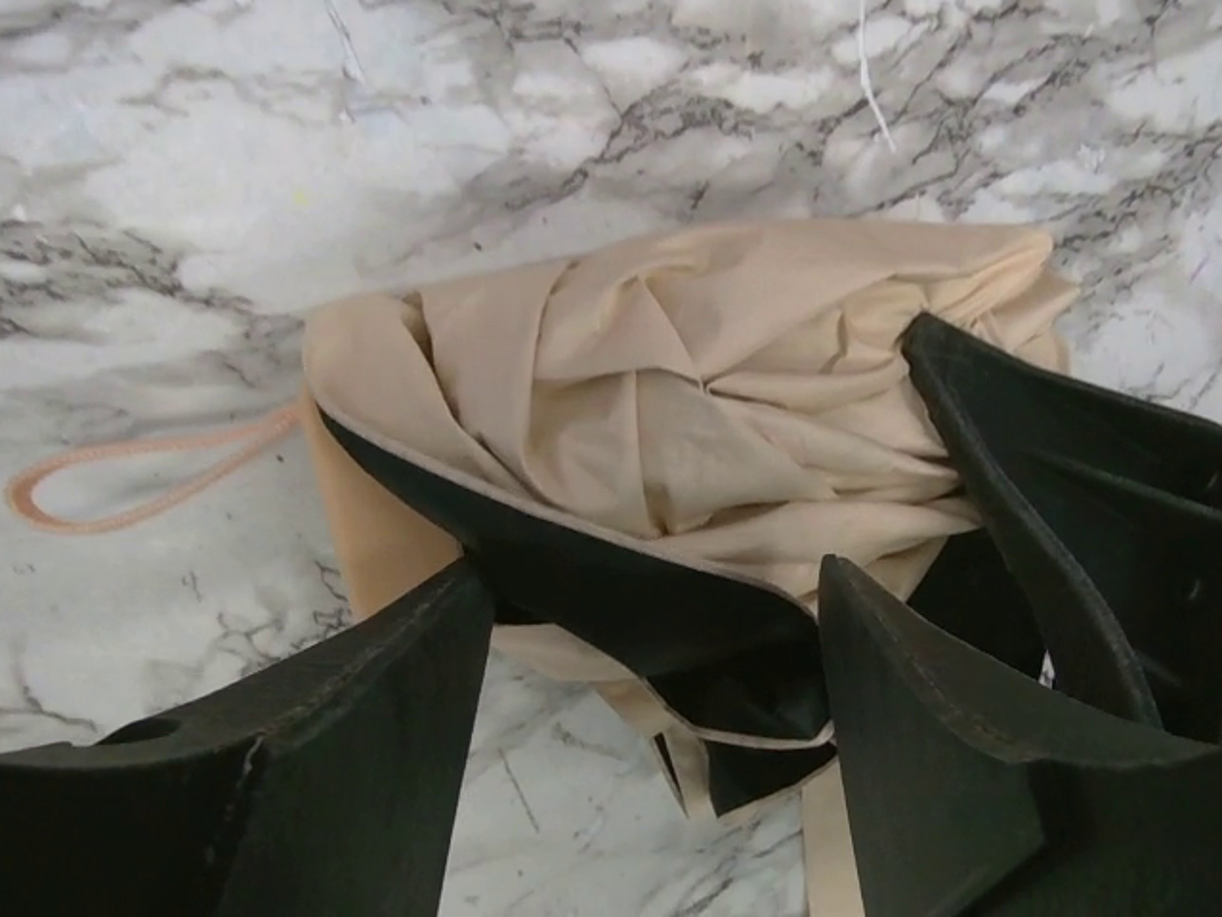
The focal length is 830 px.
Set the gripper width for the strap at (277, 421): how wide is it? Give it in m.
0.016

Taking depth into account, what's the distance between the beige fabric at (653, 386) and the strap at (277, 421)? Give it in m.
0.096

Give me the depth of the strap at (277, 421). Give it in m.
0.187

